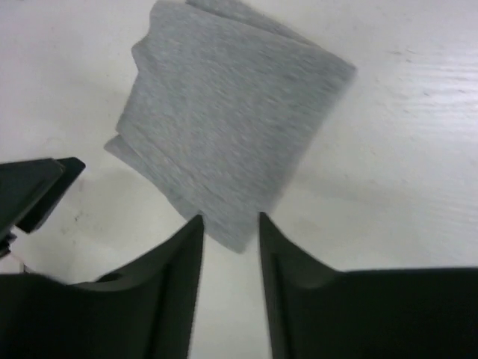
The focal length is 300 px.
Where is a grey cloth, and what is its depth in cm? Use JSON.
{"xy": [231, 97], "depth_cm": 25.6}
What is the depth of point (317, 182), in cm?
22.6
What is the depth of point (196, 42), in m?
0.27
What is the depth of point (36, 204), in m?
0.25
